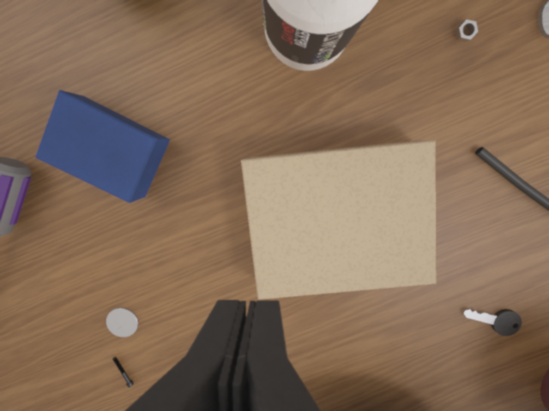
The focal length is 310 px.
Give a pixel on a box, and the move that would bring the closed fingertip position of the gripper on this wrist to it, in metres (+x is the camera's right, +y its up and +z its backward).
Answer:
(342, 218), offset (0.046, 0.032, -0.081)

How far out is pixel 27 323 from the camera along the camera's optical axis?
22.4 centimetres

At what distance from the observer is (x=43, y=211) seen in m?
0.208

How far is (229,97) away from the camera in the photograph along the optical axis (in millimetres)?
193

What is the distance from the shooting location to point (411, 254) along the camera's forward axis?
0.591ft

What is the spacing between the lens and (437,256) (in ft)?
0.693

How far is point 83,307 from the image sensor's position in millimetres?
221

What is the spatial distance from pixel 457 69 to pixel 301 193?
0.400 feet

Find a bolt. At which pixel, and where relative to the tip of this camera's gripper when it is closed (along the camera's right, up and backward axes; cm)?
(123, 372), offset (-10.1, -8.2, -13.2)

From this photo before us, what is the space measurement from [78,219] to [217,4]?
16.1 cm

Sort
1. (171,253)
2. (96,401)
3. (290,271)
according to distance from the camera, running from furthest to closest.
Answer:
(96,401) → (171,253) → (290,271)

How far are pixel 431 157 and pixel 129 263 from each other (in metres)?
0.200

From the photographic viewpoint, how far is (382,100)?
0.193m

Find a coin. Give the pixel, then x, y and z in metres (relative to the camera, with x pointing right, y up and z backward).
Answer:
[122,322], at (-0.107, -0.082, -0.221)

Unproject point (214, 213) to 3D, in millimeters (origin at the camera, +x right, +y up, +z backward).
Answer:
(-40, -5, -207)

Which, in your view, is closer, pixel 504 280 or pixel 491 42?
pixel 491 42

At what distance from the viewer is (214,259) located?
0.213 m

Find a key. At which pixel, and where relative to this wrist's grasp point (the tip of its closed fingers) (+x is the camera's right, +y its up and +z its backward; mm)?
(497, 320), offset (161, -40, -121)

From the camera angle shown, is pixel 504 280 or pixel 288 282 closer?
pixel 288 282

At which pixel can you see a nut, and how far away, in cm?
[470,26], 18.2 cm

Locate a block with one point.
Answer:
[101, 146]

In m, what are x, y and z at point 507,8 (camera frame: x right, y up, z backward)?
(0.135, 0.114, -0.182)

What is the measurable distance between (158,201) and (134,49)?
3.67 inches
